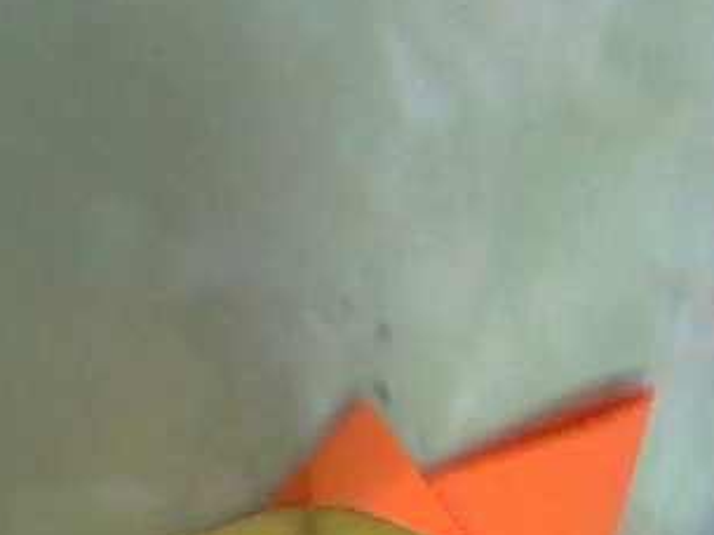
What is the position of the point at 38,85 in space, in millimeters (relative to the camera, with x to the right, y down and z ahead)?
(-21, -12, 60)

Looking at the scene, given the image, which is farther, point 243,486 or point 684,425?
point 684,425

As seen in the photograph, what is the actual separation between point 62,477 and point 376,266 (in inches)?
1.39

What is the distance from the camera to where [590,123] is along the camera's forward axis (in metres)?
0.109

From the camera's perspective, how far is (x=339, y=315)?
9.0 cm

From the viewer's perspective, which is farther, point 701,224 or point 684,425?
point 684,425

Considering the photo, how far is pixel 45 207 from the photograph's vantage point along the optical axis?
6.3cm

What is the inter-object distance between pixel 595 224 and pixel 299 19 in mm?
58

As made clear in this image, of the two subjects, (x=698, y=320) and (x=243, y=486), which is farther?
(x=698, y=320)

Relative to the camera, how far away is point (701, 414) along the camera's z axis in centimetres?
16.6

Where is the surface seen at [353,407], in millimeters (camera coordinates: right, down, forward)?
(-1, 14, 96)

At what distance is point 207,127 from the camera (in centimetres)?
7.1

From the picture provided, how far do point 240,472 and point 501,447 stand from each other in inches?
1.75

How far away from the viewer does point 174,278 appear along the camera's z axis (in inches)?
2.91

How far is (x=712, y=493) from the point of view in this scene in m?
0.185

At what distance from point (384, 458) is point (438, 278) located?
21mm

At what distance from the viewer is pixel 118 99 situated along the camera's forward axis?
6.5cm
